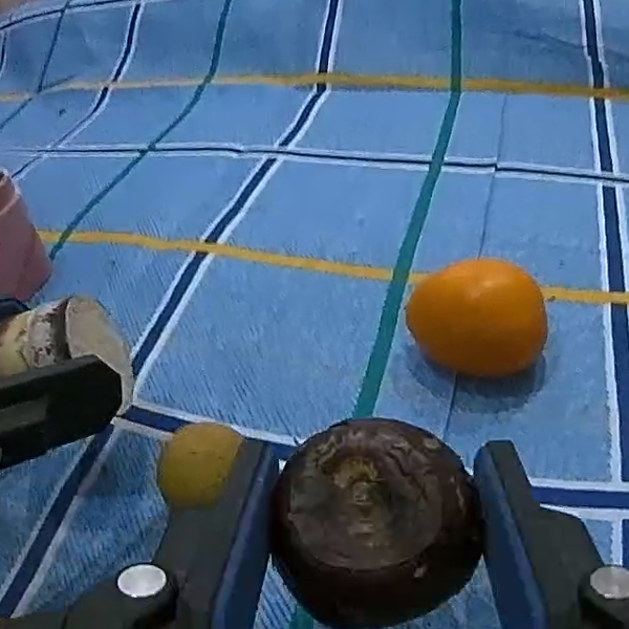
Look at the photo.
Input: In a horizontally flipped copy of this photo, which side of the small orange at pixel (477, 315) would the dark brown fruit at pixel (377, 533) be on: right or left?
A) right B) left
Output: A) right
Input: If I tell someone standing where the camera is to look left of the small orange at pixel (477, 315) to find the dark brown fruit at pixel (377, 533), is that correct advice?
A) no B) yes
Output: B) yes
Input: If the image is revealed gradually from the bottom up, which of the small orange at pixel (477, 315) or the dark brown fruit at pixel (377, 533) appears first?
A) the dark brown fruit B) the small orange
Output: A) the dark brown fruit
